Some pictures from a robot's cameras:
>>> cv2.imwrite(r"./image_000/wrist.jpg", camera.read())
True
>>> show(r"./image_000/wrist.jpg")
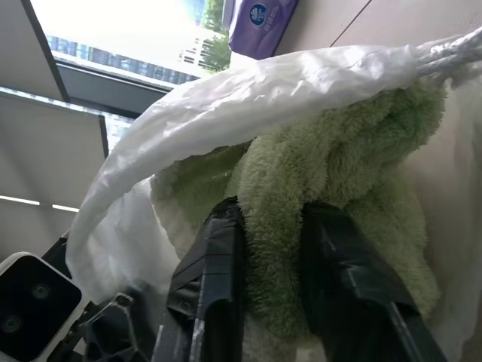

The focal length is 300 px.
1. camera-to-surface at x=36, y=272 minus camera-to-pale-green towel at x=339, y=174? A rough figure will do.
7 cm.
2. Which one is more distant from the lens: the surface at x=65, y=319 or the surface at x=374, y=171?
The surface at x=65, y=319.
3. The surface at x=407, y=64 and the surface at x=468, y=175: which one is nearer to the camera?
The surface at x=407, y=64.
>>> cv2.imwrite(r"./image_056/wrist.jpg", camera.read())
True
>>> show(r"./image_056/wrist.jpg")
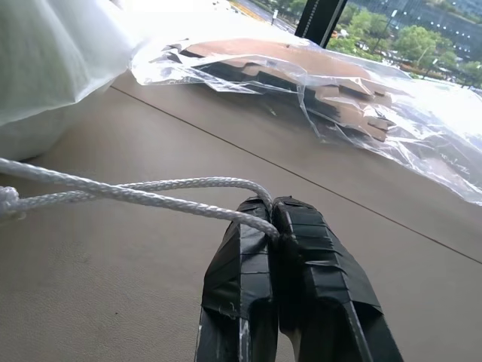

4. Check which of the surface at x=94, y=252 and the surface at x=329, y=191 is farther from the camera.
The surface at x=329, y=191.
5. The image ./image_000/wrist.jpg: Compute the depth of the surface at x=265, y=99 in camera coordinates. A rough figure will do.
8 cm.
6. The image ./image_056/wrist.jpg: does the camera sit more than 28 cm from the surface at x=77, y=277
Nope.
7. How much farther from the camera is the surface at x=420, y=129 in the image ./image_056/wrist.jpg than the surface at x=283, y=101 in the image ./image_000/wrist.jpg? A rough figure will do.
21 cm.
